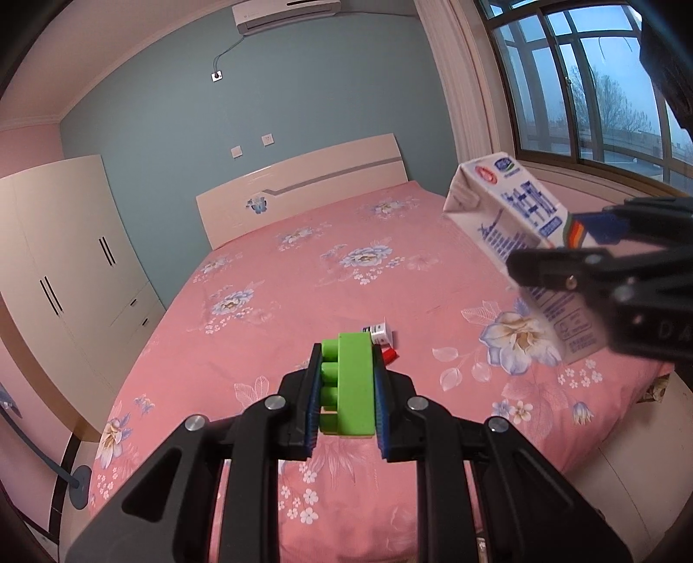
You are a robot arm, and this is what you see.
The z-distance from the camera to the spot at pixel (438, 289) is 0.76 m.
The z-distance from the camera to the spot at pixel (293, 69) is 1.59 m.
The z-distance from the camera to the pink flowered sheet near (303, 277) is 1.09 m.
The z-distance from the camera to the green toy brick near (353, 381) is 0.09 m.
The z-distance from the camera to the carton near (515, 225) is 0.10 m.
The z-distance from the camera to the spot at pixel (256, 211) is 2.03 m.
